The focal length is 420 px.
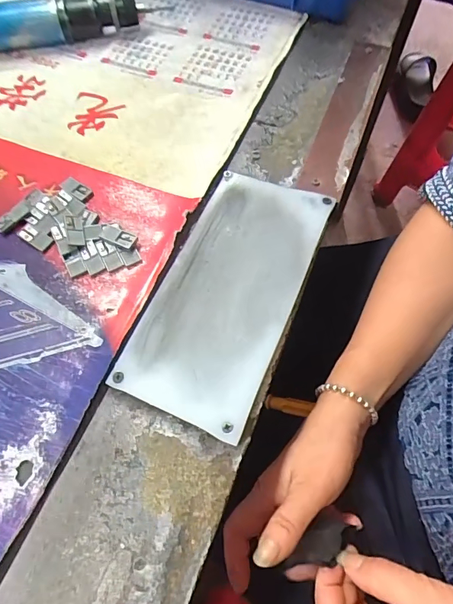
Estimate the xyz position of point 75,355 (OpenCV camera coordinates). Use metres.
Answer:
(-0.104, 0.037, 0.293)

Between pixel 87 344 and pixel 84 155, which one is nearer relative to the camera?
pixel 87 344

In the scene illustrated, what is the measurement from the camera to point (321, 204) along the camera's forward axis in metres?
0.334

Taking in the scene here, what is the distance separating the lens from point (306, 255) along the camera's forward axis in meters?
0.315

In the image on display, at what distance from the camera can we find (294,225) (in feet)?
1.071

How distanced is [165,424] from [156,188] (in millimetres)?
195

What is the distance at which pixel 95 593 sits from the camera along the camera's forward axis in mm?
233

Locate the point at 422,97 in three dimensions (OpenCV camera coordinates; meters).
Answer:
(0.601, -0.627, 1.304)

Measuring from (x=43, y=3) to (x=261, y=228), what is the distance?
33.9 centimetres

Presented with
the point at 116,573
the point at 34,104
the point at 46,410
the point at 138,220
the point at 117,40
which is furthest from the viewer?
the point at 117,40

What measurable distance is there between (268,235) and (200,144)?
0.408 ft

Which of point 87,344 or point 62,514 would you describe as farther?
point 87,344

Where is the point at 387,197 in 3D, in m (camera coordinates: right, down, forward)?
(0.432, -0.280, 1.142)

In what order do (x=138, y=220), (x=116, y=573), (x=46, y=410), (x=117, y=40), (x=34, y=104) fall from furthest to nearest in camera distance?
(x=117, y=40) > (x=34, y=104) > (x=138, y=220) > (x=46, y=410) > (x=116, y=573)

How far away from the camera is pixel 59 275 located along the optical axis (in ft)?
1.053

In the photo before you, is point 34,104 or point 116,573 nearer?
point 116,573

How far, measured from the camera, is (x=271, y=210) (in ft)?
1.088

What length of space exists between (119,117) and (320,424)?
1.069 ft

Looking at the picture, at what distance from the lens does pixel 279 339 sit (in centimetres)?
28.9

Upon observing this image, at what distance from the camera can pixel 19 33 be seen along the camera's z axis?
436mm

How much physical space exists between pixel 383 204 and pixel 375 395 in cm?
94.6

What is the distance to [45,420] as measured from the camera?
27.2 cm

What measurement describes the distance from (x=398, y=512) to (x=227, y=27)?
49.9 centimetres
